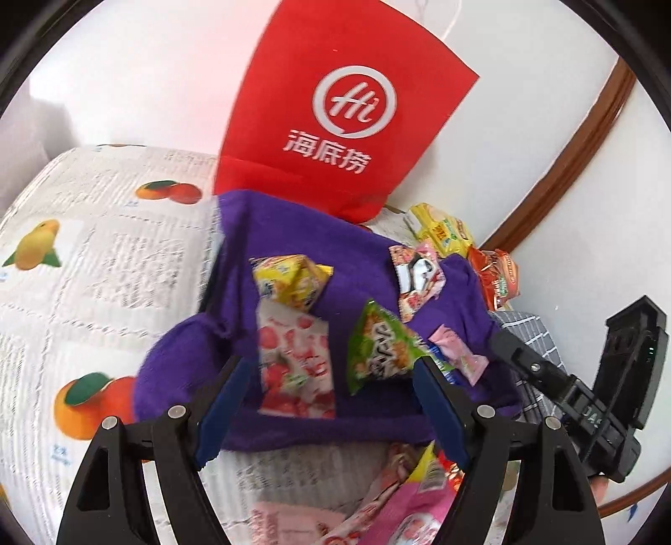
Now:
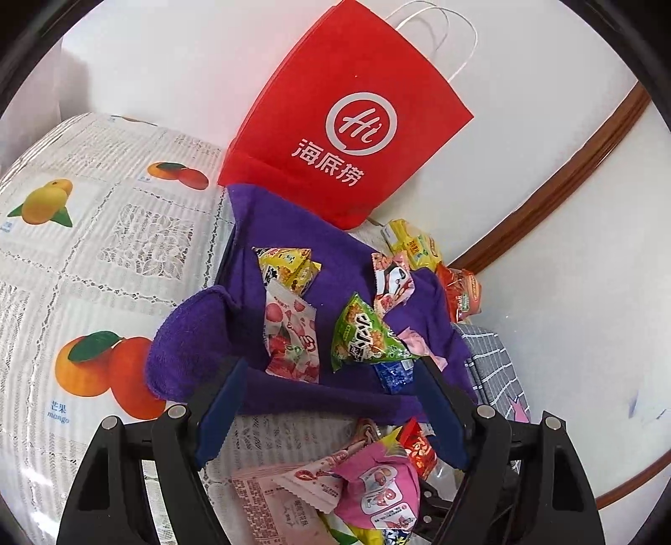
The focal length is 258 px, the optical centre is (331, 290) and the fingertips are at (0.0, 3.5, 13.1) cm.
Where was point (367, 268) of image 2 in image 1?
[388, 264]
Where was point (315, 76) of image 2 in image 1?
[290, 59]
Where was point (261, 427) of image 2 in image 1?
[268, 465]
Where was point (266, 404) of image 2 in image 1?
[263, 444]
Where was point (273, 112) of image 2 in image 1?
[253, 106]
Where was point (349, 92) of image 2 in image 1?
[333, 68]
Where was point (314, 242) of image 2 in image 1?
[324, 242]
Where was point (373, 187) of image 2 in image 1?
[383, 171]
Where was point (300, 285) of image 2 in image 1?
[301, 299]
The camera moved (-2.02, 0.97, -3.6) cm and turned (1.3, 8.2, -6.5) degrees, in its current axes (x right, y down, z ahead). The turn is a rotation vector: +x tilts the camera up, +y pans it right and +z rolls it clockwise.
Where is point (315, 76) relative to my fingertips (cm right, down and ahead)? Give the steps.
In image 1: (290, 59)
Lens distortion: large, but it has little effect on this depth
Corrected for the turn = (290, 59) rotated by (-1.3, -8.2, 6.5) degrees = (279, 58)
Disparity in x = 279 - 315 = -36 px
Pixels from centre = 279 - 331 = -52 px
Depth = (focal length * move right - pixels from centre * move ahead) / disparity = (258 * (-2.02) - (-52) * (-3.6)) / (-36) = (-521.16 - 187.2) / (-36) = -708.36 / (-36) = 19.7 cm
Right of the camera ~ -1.6 cm
Down from the camera ~ -22.0 cm
From the fingertips = (right, down, depth) - fingertips = (-1.6, -22.0, 19.7) - (0.0, 3.5, 13.1) = (-1.6, -25.5, 6.6) cm
Would the fingertips close on that exact spot? no
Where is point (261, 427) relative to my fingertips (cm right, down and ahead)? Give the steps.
In image 1: (268, 465)
Lens distortion: too large to triangulate
Depth ~ 15.3 cm
Right of the camera ~ -4.7 cm
Down from the camera ~ 9.3 cm
From the fingertips = (right, down, depth) - fingertips = (-4.7, 9.3, 15.3) - (0.0, 3.5, 13.1) = (-4.7, 5.8, 2.2) cm
Would the fingertips close on that exact spot? no
